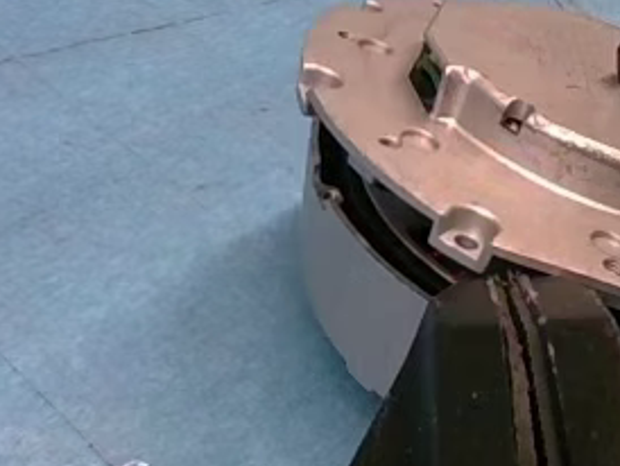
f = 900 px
Need depth of the point at (532, 71) from the camera.
12.2 cm
what is distance of the motor housing at (374, 299) to the camera
12.0 cm
Does the point at (238, 406) lie farther from the camera than the point at (537, 197)?
yep
Any idea how far the point at (78, 426) is from the point at (231, 28)?
10.8 cm
Could you work out the distance between the point at (537, 197) and the motor housing at (374, 299)?
2.5 cm
